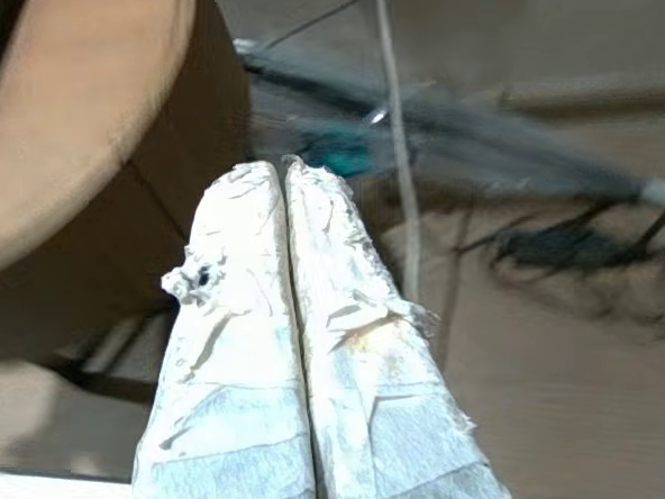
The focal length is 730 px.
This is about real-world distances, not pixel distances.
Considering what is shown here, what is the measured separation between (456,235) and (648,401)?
308 millimetres

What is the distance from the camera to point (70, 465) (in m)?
0.962

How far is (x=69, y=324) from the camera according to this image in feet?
1.585

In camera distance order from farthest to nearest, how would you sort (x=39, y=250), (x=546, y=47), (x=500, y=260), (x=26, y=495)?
(x=500, y=260), (x=546, y=47), (x=26, y=495), (x=39, y=250)

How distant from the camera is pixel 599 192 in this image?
0.978m

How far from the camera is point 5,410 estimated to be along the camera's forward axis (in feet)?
3.262

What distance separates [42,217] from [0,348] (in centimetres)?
13.8

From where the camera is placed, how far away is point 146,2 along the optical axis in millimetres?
431

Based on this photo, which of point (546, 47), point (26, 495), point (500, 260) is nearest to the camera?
point (26, 495)

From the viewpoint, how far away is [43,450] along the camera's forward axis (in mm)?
978

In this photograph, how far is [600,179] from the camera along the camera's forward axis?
0.951 m

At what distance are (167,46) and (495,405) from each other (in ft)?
2.232

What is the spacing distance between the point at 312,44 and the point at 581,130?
0.355m

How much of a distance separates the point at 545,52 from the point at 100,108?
1.880ft

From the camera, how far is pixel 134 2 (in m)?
0.434

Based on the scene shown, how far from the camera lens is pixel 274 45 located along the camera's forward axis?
0.887 meters

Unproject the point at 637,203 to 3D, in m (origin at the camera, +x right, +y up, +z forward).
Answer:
(0.383, 0.060, 0.995)

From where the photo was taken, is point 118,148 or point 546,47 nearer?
point 118,148

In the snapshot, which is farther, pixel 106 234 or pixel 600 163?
pixel 600 163

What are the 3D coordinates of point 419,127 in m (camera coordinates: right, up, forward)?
(0.101, 0.150, 0.908)

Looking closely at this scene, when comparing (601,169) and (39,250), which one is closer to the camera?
(39,250)

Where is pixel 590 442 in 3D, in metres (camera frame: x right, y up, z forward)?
(0.296, -0.226, 0.913)

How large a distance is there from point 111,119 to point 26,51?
0.316 ft
